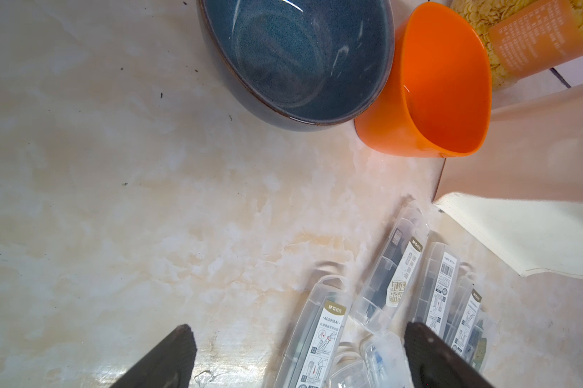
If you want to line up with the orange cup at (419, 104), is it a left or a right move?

right

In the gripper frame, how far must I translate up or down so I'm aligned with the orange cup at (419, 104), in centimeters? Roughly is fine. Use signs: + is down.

-6

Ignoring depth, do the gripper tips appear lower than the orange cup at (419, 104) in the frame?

yes

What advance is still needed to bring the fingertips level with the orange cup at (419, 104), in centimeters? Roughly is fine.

23

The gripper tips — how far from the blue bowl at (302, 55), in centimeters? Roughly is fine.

21

